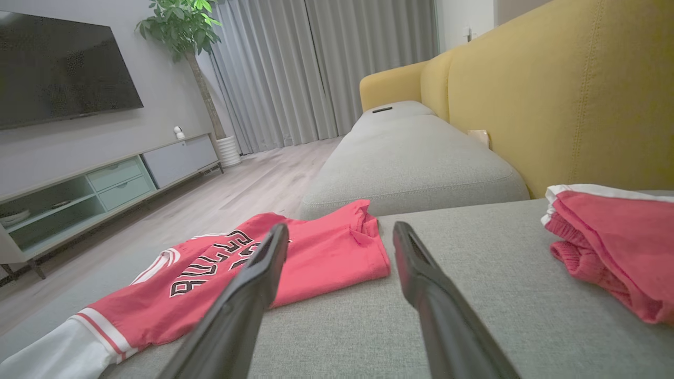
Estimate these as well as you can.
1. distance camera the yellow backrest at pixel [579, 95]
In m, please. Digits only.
0.432
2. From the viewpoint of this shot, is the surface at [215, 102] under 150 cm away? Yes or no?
No.
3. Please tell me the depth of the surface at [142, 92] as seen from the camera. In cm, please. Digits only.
256.1
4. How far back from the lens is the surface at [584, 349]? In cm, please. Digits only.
17.0
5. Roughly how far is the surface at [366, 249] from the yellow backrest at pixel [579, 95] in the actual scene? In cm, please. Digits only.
47.4
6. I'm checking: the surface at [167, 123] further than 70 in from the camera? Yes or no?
Yes.
